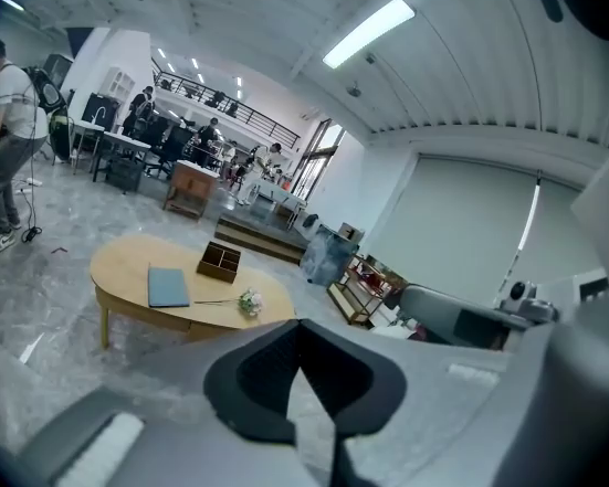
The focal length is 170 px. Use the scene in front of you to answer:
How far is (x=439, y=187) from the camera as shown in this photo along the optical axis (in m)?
1.844

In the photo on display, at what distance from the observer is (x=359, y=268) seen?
2.483 meters

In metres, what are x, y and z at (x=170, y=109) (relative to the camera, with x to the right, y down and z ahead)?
(-3.618, -3.648, 2.932)

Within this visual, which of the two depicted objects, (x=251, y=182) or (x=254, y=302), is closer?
(x=254, y=302)

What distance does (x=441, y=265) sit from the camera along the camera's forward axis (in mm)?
1626

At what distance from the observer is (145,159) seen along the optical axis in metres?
1.886

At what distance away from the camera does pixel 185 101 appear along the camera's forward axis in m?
2.983

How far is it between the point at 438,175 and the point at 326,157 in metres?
3.230

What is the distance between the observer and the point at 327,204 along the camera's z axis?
3.578 meters

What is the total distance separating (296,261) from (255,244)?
29.41 inches

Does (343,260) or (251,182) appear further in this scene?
(251,182)

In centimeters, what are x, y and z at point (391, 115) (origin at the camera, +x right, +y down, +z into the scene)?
(142.5, -201.5, 208.0)

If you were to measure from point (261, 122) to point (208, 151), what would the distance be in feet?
6.111

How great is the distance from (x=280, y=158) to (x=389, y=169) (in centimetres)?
333.2

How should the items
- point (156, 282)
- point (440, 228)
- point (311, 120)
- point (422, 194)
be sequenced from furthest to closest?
point (311, 120)
point (422, 194)
point (440, 228)
point (156, 282)

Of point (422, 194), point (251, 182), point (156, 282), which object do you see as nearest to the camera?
point (156, 282)

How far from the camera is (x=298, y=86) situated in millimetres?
2097

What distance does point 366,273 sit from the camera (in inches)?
92.84

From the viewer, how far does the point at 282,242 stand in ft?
9.517

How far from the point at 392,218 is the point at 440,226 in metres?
0.719

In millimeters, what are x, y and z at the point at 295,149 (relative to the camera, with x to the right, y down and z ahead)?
(-240, -2827, 4563)

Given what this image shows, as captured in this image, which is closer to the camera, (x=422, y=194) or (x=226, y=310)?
(x=226, y=310)

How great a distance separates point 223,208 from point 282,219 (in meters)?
1.761
